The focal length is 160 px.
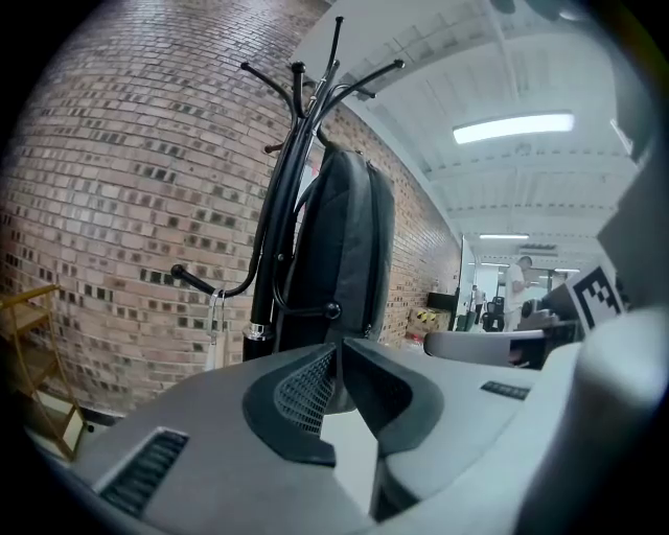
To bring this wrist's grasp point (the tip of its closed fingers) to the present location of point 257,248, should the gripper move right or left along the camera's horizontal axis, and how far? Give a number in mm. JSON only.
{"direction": "left", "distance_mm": 128}

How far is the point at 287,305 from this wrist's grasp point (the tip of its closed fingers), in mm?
124

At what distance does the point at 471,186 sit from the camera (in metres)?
1.789

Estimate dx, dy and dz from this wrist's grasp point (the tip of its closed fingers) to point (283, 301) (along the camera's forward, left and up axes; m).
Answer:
(0.102, 0.081, 0.002)

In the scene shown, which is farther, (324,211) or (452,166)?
(452,166)

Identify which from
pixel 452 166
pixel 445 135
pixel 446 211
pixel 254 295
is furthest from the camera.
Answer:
pixel 446 211

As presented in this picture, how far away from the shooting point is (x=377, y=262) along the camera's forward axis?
182mm

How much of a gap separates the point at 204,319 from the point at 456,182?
3.014 m

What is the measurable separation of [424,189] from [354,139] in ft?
4.391

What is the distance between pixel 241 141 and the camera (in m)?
0.578

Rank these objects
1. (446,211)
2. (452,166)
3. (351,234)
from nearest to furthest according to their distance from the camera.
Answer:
1. (351,234)
2. (452,166)
3. (446,211)

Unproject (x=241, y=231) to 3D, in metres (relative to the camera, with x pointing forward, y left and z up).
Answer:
(0.638, 0.421, 0.148)

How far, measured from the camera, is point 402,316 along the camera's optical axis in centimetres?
170.8

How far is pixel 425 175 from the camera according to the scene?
6.289 feet

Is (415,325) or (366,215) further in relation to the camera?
(415,325)

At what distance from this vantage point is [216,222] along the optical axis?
1.860ft

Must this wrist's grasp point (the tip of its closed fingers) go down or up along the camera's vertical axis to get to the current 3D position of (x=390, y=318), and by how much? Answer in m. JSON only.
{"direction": "down", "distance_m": 0.498}

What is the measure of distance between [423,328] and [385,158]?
1870mm

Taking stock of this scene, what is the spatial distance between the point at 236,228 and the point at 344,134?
39.36 inches

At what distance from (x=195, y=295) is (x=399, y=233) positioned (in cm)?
160.9

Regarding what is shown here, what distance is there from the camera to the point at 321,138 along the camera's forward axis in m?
0.267

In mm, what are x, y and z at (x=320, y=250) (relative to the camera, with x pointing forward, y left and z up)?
(193, 20, 18)

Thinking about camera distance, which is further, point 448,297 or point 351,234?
point 448,297

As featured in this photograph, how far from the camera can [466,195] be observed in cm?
203.0

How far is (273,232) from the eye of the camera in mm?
222

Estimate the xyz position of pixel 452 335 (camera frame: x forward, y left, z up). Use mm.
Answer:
(111, -99, -62)

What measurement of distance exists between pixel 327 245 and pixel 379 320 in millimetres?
113
